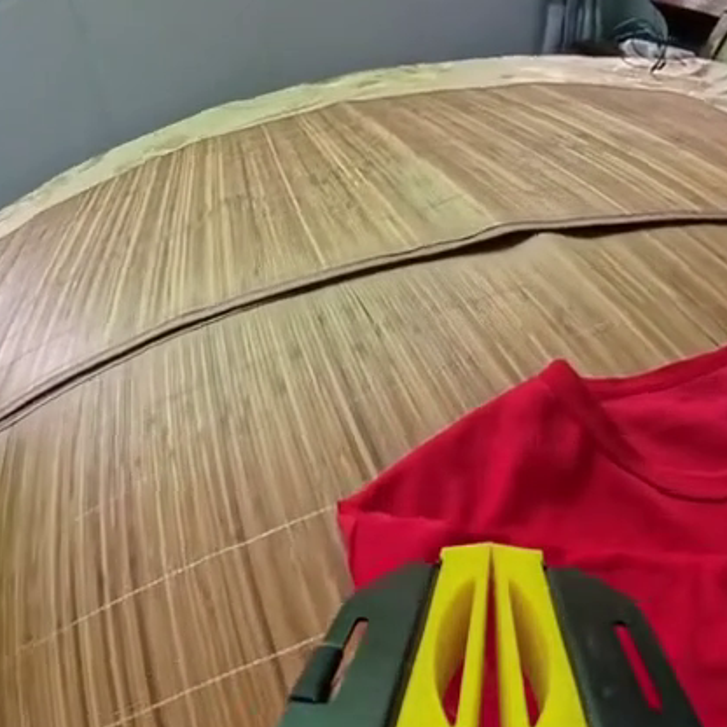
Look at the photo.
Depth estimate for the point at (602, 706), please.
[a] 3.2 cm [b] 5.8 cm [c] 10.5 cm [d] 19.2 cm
[b]
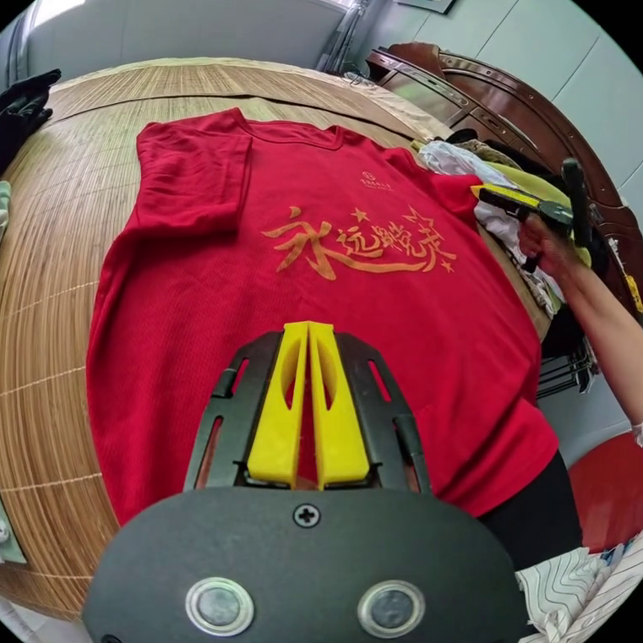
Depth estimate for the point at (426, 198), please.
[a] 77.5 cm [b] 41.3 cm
[b]
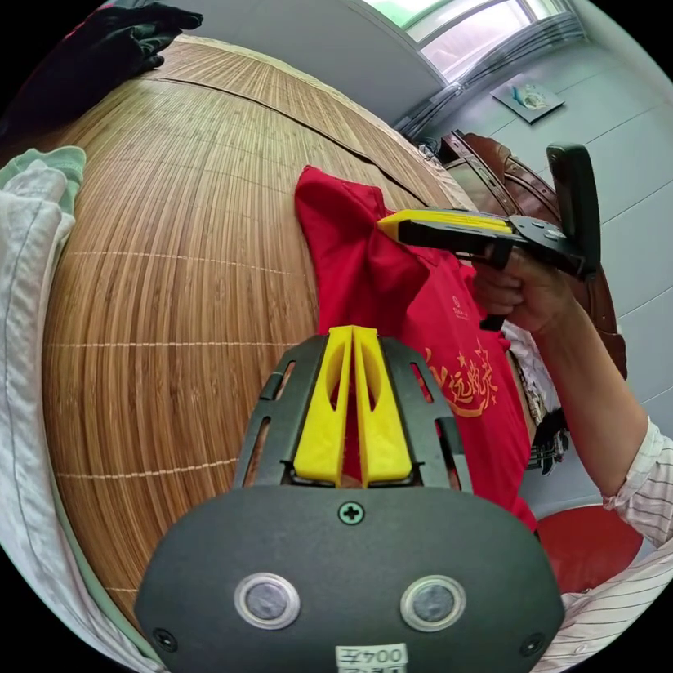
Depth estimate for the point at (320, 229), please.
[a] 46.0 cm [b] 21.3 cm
[b]
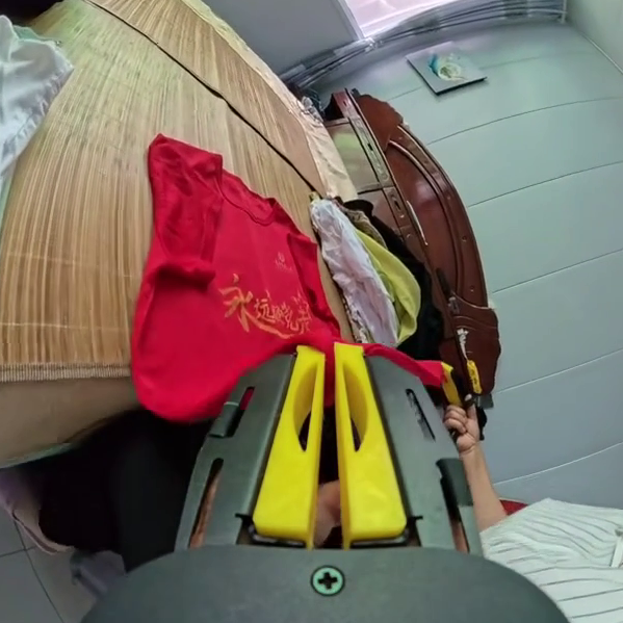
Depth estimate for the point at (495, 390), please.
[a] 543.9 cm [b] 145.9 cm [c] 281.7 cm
[b]
